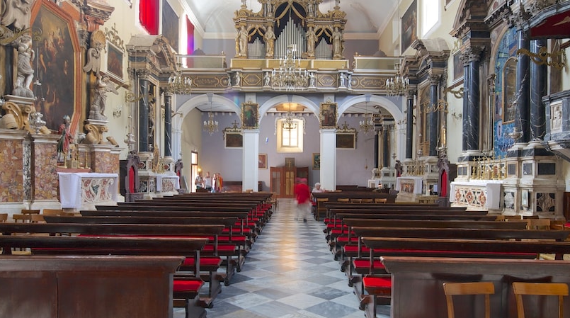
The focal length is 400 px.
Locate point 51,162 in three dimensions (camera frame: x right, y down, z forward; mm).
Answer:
(-4443, 72, 7755)

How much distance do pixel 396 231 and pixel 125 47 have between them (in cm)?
1177

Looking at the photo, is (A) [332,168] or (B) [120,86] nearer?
(B) [120,86]

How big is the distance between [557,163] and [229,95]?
44.6 ft

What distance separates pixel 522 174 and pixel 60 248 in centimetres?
760

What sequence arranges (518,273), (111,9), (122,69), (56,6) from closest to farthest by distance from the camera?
(518,273) < (56,6) < (111,9) < (122,69)

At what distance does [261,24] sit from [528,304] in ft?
59.6

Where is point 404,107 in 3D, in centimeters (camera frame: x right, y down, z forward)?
(527, -226, 1773)

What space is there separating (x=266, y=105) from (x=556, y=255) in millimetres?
15227

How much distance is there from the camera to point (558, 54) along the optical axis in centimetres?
680

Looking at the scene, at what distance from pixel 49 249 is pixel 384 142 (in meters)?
18.2

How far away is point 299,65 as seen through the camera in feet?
53.9

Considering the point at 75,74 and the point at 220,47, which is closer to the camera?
the point at 75,74

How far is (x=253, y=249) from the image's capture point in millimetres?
7030

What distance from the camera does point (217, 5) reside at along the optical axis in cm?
2193

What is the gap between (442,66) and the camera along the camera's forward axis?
1317 centimetres

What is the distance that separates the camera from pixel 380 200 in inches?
480

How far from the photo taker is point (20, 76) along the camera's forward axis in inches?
292

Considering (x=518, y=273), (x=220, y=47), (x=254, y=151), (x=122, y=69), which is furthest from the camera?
(x=220, y=47)

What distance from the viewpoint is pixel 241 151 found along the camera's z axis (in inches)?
962

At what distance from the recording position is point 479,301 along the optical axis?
261cm

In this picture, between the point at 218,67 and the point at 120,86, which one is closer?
the point at 120,86

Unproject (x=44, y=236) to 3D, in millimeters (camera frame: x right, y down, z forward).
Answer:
(-2049, 667, 3462)
